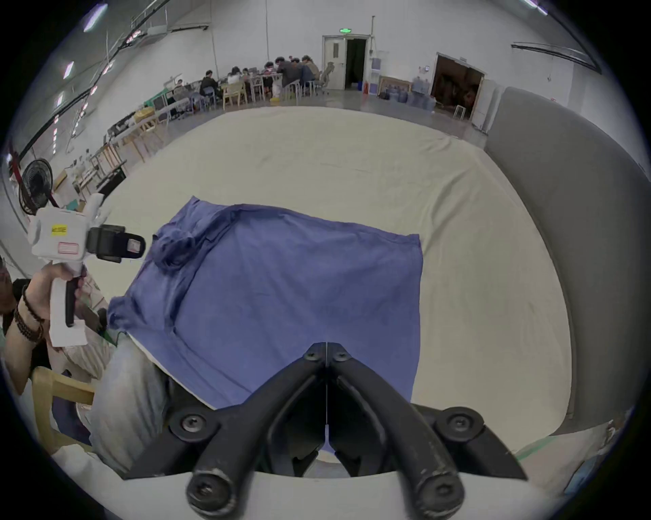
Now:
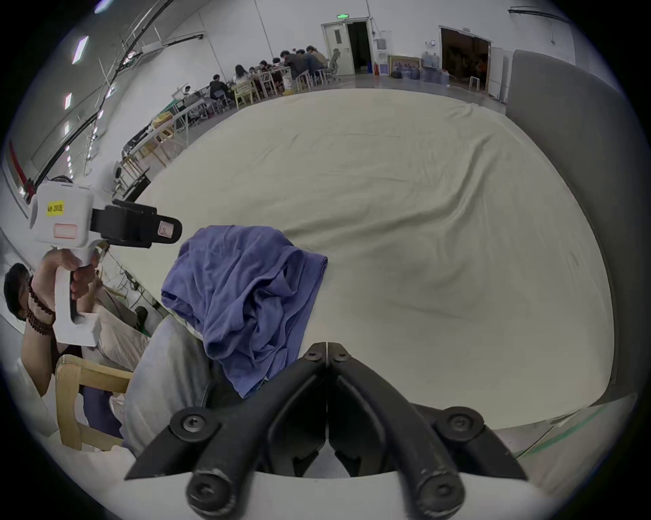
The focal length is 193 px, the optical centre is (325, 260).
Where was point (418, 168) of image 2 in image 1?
[379, 209]
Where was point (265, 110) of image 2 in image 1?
[246, 120]
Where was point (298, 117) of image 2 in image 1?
[275, 134]
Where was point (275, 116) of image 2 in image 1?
[253, 129]
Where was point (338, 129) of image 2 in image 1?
[309, 156]
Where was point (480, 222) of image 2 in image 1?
[430, 273]
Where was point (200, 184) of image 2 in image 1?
[168, 195]
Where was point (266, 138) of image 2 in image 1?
[238, 155]
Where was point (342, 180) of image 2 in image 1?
[300, 217]
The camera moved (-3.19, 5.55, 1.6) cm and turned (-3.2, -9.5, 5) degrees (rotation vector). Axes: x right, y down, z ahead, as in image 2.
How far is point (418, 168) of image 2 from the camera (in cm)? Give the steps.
Same point in image 1: (379, 209)
Lens distortion: too large to triangulate
Estimated depth ≈ 36.4 cm
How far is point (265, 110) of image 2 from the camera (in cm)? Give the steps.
Same point in image 1: (246, 120)
Lens distortion: too large to triangulate
Estimated depth ≈ 91.4 cm
